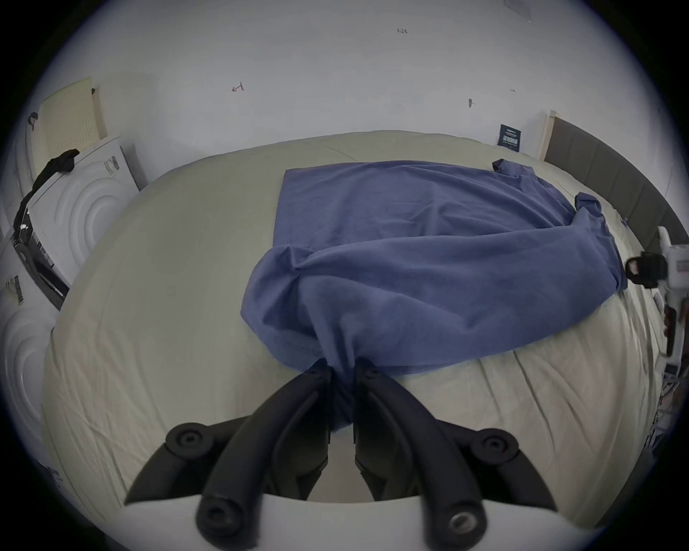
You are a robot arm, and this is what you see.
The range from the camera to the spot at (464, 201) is 22 cm.
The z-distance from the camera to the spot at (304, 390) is 8 cm.
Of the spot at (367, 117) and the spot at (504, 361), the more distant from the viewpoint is the spot at (367, 117).
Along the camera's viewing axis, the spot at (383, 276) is 14 cm out.
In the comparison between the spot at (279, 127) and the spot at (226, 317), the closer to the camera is the spot at (226, 317).
